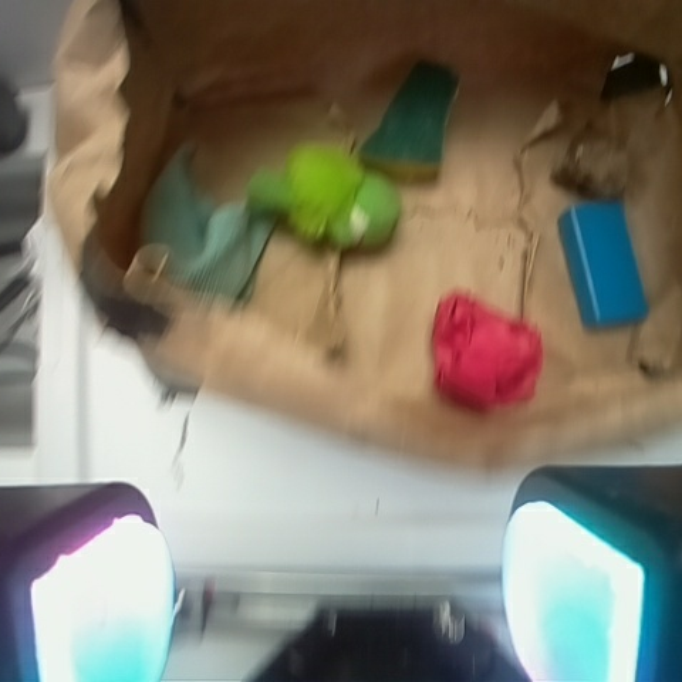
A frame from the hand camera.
the blue block at <600, 263> width (centimeters): 3.4
true distance the blue block at <600, 263> to the rock at <591, 162> (centimeters): 4.9
longest extent of the blue block at <600, 263> (centimeters): 6.4
camera depth of the rock at <591, 162> (centimeters): 21.8
